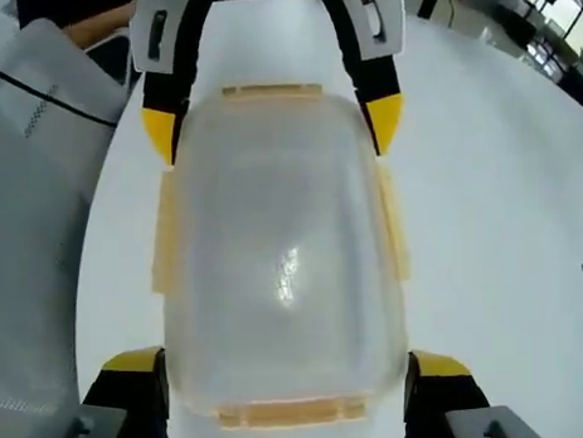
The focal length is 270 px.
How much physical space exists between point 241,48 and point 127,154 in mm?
192

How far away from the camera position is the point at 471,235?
0.203m

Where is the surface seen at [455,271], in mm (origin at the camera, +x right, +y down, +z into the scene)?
(138, 41, 190)

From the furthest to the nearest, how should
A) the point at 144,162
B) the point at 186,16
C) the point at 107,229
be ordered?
the point at 144,162 → the point at 107,229 → the point at 186,16

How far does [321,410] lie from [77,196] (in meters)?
0.274

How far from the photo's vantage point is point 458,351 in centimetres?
16.5

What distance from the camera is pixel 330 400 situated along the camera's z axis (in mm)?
108

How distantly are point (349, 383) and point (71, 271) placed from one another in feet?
0.826

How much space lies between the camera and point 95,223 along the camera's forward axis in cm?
19.0

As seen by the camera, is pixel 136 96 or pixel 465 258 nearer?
pixel 465 258

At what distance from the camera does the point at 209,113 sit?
149 millimetres

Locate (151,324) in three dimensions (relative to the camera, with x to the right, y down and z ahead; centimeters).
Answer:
(-10.2, 7.6, 16.4)

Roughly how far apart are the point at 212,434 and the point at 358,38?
248 millimetres

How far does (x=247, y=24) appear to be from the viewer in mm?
312

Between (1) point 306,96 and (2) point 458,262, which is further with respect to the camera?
(2) point 458,262

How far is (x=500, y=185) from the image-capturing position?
229 mm

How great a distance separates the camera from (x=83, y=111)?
20.4cm

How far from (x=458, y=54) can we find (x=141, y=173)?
20.21 inches

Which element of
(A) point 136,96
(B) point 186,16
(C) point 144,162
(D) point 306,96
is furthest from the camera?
(A) point 136,96

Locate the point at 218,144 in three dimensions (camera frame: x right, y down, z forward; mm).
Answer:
(-40, -42, 139)

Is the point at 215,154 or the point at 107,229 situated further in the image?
the point at 107,229

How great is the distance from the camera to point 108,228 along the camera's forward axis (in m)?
0.190

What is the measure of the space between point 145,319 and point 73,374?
112 millimetres
